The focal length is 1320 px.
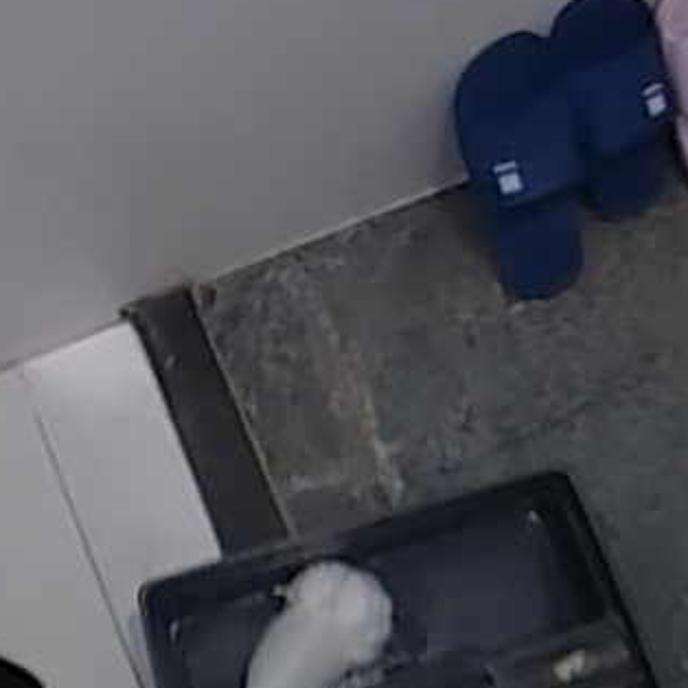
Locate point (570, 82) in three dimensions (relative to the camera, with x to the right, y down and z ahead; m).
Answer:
(0.194, -0.224, 1.131)

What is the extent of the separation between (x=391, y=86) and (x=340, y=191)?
0.130m

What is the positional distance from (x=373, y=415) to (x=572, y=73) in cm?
35.2

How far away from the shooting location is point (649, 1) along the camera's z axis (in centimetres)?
118.2

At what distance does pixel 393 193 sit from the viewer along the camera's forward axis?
4.132 feet

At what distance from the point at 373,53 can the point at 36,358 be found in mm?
428

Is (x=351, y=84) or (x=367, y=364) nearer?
(x=351, y=84)

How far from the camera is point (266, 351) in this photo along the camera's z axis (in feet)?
4.085

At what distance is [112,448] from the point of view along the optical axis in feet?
3.958

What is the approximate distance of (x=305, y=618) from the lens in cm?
108.7

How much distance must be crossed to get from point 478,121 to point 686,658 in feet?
1.622

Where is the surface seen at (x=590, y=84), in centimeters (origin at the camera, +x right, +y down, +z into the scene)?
(21.1, -22.2, 113.1)

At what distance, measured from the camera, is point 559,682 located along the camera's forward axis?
1054mm

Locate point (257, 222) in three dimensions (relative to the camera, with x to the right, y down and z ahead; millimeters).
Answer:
(-81, -113, 1230)

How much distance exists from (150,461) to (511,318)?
0.365m

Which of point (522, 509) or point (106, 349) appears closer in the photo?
point (522, 509)

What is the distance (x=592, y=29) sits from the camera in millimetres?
1132

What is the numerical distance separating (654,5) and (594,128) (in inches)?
5.68

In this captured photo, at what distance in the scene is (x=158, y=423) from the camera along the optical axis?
1212mm

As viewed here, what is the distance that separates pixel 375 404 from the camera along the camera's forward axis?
1.220 m
